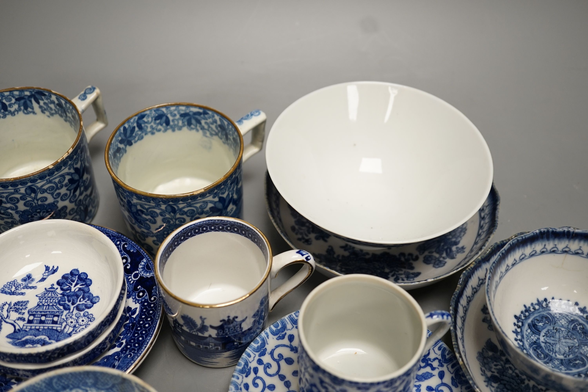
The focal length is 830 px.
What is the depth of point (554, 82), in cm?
65.9
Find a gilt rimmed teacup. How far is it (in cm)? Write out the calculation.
Pixel: (221, 286)
Edges: (186, 355), (253, 226)
Apparent size = sqrt((253 - 186)^2 + (355 - 226)^2) = 145 px
True size: about 7.9 cm
Distance from the camera = focal length * true size / apparent size = 830 * 7.9 / 145 = 45.2 cm
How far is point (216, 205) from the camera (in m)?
0.473
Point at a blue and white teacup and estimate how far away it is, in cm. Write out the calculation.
Pixel: (179, 166)
Edges: (119, 201), (264, 117)
Apparent size = sqrt((264 - 119)^2 + (201 - 117)^2) = 168 px
True size: about 10.4 cm
Distance from the camera = focal length * true size / apparent size = 830 * 10.4 / 168 = 51.4 cm
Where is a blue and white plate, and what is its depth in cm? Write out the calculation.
Pixel: (390, 258)
Edges: (283, 237), (480, 251)
Apparent size = sqrt((480 - 283)^2 + (251 - 237)^2) = 197 px
True size: about 11.8 cm
Distance from the camera = focal length * true size / apparent size = 830 * 11.8 / 197 = 49.7 cm
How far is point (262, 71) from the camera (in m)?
0.665
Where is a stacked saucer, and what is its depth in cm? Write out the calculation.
Pixel: (380, 182)
Edges: (267, 143), (497, 222)
Apparent size = sqrt((497 - 267)^2 + (222 - 143)^2) = 243 px
True size: about 15.4 cm
Distance from the camera = focal length * true size / apparent size = 830 * 15.4 / 243 = 52.6 cm
